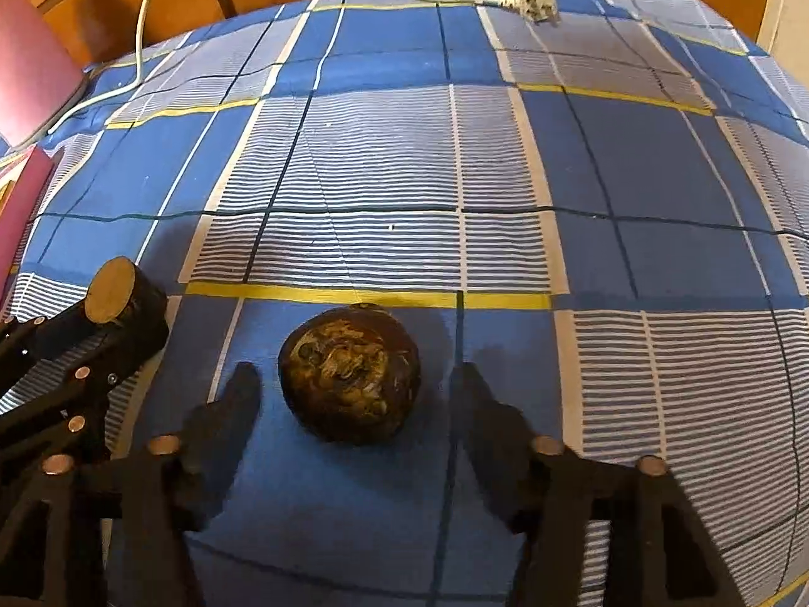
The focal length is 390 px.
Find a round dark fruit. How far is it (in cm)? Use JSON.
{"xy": [351, 382], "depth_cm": 11.0}
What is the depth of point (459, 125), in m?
0.202
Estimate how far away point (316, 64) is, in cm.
26.6
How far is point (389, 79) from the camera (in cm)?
23.8
